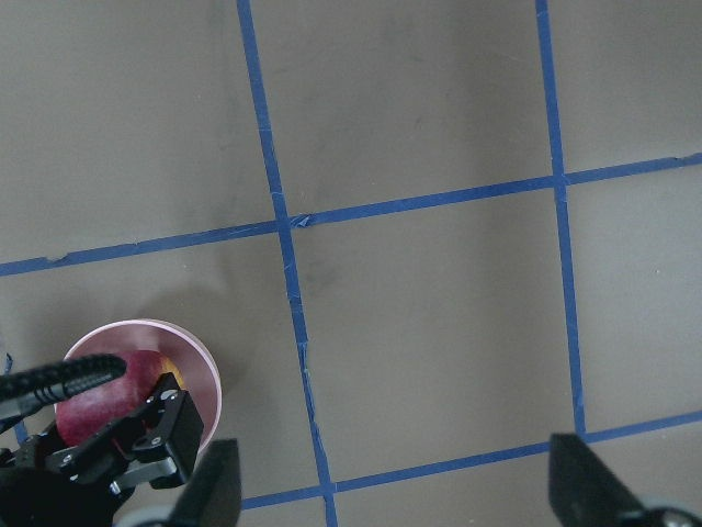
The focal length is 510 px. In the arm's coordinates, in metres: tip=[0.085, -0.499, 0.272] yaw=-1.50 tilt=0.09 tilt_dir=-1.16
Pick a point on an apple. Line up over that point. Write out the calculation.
Apple: at (86, 412)
Where the gripper would land: (342, 310)
Error right in the picture ≈ -0.172 m
Error up in the picture ≈ -0.046 m
Picture right, in the arm's axes = (cos(yaw), sin(yaw)) = (cos(-1.50), sin(-1.50)) = (0.071, -0.997)
Picture up, in the arm's axes = (-sin(yaw), cos(yaw)) = (0.997, 0.071)
Move = error right × picture right + error up × picture up = -0.172 × (0.071, -0.997) + (-0.046) × (0.997, 0.071) = (-0.058, 0.168) m
Goal = tip + move = (0.085, -0.499) + (-0.058, 0.168) = (0.027, -0.331) m
Length of the move = √((-0.058)² + 0.168²) = 0.178 m
Lined up already (within 0.02 m)? 0.178 ≥ 0.02, so no
